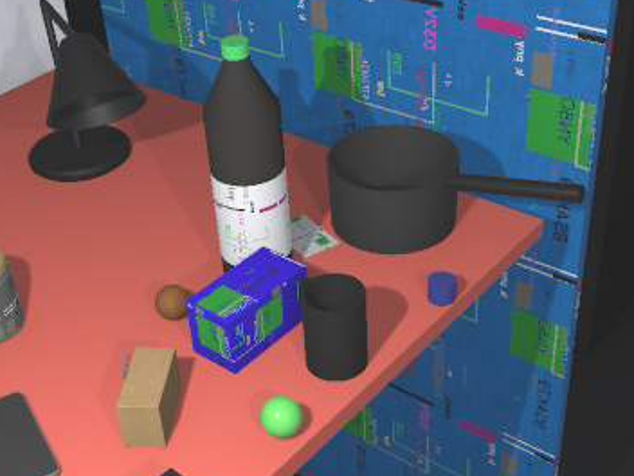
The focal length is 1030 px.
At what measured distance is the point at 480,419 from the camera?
1.788 meters

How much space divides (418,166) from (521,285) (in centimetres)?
29.7

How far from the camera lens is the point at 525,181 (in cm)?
122.0

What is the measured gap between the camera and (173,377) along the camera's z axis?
107.9 cm

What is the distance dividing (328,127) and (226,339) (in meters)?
0.650

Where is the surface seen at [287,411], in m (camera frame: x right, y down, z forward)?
(-0.030, 0.175, 1.025)

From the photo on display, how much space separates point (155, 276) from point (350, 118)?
492 millimetres

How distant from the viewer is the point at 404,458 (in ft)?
6.510

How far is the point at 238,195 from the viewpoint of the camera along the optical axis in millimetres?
1172

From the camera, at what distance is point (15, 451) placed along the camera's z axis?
103.9 centimetres

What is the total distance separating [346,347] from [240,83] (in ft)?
1.003

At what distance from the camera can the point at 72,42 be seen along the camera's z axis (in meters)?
1.192

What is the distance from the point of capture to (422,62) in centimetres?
149.6

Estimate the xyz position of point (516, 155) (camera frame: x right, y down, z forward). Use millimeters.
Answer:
(281, -115, 1470)
